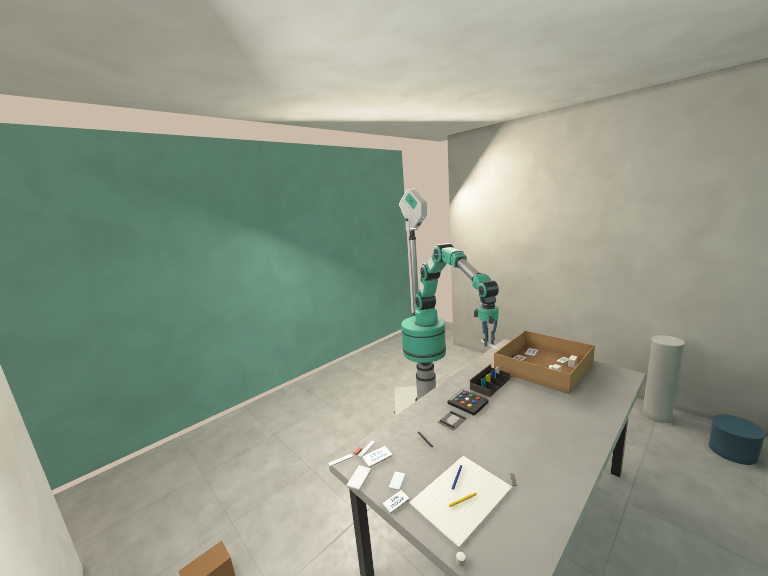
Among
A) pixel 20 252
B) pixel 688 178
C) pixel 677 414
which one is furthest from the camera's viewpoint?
pixel 677 414

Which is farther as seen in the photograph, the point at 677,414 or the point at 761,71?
the point at 677,414

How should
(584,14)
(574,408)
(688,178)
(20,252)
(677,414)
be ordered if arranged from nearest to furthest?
(584,14)
(574,408)
(20,252)
(688,178)
(677,414)

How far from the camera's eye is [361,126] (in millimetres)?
3073

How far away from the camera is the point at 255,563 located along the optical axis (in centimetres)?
190.1

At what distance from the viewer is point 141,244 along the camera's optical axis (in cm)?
275.6

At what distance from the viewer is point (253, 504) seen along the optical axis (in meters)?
2.288

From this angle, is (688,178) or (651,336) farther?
(651,336)

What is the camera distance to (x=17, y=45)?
4.208ft

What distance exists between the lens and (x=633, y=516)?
1.992 meters

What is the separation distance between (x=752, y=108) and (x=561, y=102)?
46.75 inches

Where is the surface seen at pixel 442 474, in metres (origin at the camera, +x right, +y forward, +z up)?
(0.258, 1.458, -0.824)

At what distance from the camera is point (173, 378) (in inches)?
120.00

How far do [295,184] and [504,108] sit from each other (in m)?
2.210

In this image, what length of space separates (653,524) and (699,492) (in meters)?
0.476

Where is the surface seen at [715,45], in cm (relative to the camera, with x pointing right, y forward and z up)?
(185.4, 184.6, 135.6)

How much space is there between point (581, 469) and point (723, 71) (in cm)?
282.7

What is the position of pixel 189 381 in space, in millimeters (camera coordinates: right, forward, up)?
(-1855, 3147, -892)

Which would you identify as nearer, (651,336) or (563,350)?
(563,350)

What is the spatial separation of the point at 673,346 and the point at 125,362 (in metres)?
4.436

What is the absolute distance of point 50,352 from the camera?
2455 mm

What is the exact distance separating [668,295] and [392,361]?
2.812 meters

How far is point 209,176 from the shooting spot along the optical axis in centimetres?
304.7
